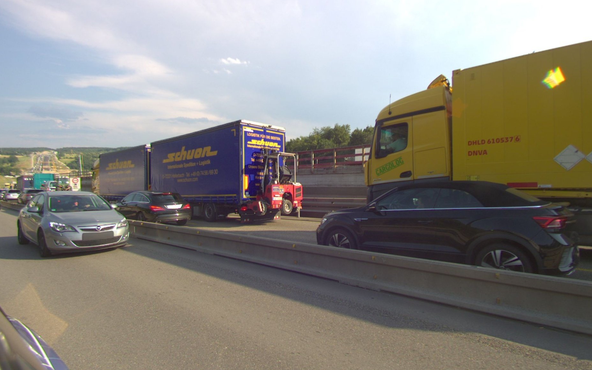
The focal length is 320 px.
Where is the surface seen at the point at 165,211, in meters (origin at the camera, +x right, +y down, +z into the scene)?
(-4.63, 0.90, 11.24)

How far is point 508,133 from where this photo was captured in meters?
6.58

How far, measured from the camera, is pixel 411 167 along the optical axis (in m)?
7.85

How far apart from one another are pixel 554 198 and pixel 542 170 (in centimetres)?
247

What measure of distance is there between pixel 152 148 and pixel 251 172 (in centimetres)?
747

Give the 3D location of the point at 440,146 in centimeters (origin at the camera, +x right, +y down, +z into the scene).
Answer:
(333, -87, 744)

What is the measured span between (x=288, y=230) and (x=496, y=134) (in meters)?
6.65

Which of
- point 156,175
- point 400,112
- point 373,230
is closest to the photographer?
point 373,230

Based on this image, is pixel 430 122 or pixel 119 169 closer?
pixel 430 122

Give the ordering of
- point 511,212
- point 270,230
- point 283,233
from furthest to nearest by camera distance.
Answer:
point 270,230
point 283,233
point 511,212

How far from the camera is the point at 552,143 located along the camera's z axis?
612cm

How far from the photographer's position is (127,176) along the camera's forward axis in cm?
1962

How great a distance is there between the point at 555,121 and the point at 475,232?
3.28 m

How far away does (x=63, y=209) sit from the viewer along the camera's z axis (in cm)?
923

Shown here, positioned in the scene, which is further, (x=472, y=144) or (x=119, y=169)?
(x=119, y=169)

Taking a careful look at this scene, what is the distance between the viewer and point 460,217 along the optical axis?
4691 mm

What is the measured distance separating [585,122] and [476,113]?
1.76 metres

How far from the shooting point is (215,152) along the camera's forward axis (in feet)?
44.2

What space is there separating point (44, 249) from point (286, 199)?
310 inches

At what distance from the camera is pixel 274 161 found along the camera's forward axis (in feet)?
43.5

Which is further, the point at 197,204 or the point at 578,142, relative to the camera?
the point at 197,204

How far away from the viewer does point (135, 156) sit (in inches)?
742

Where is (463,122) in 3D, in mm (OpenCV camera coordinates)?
(3682, -1330, 7083)
